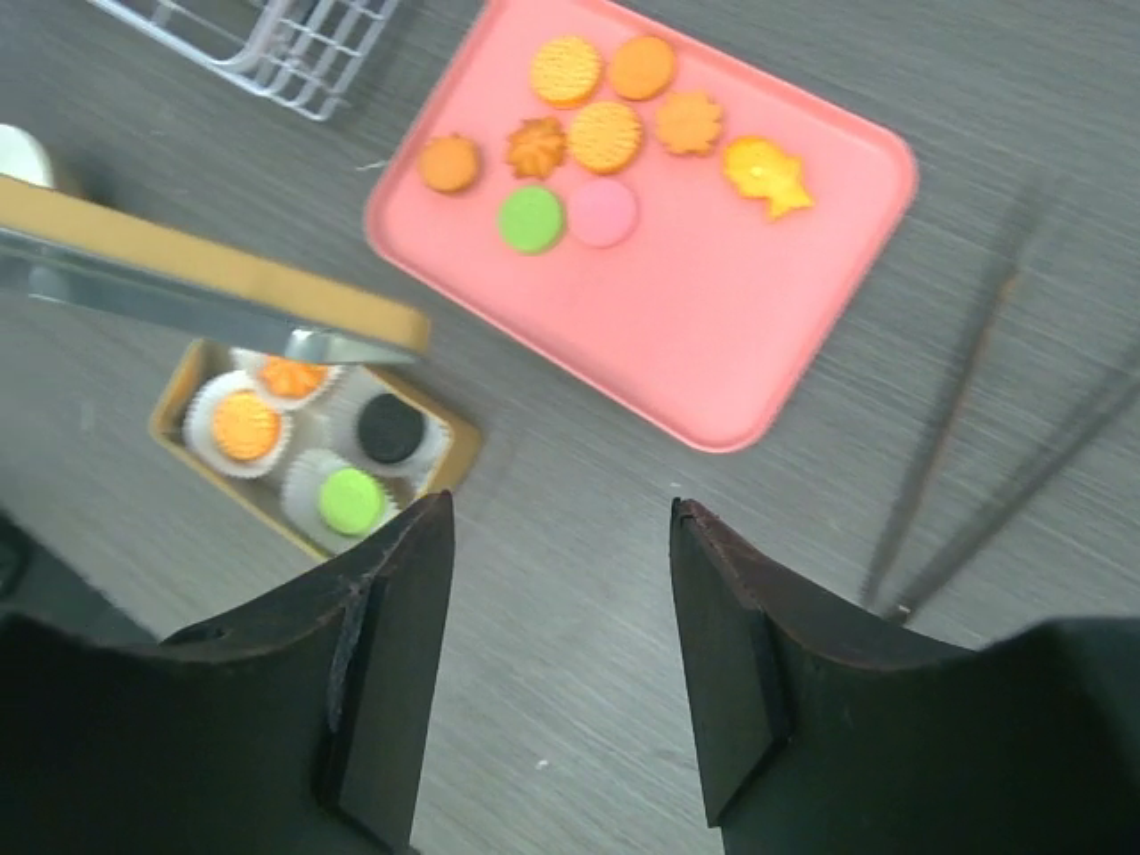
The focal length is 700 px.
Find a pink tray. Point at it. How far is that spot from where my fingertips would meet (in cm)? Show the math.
Where the fingertips would meet: pixel (559, 511), depth: about 14.9 cm
Pink tray: pixel (695, 321), depth: about 43.5 cm
Ahead = object depth - fingertip depth = 43.5 - 14.9 = 28.6 cm
Right of the fingertips: about 7.9 cm
Down from the fingertips: about -8.3 cm
Straight-line distance = sqrt(ahead^2 + right^2 + down^2) = sqrt(28.6^2 + 7.9^2 + (-8.3)^2) = 30.8 cm
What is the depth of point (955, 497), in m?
0.398
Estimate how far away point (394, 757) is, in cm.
10.0
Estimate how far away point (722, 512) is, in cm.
42.6
